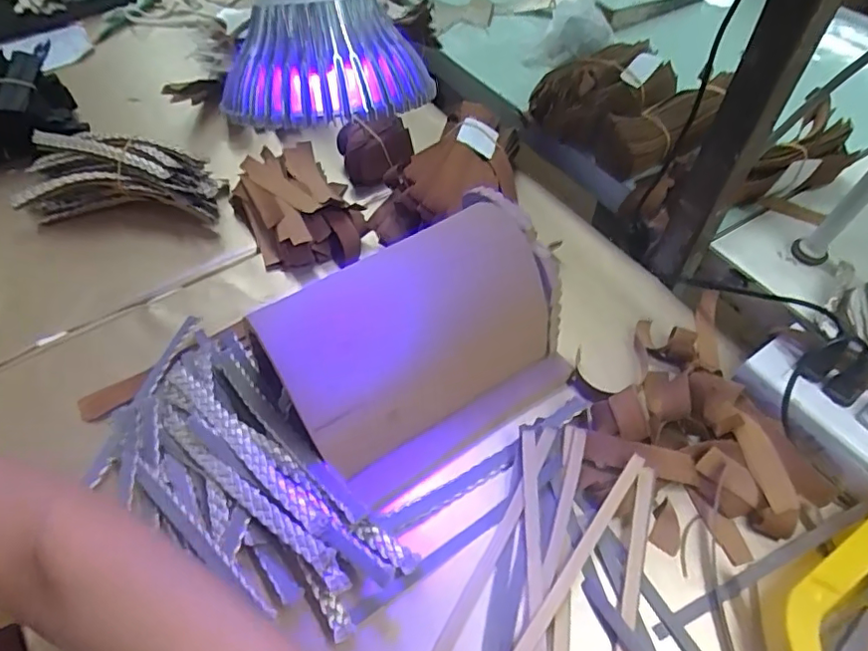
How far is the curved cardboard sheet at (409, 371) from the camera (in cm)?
38.6
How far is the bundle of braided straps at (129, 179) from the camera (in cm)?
56.2
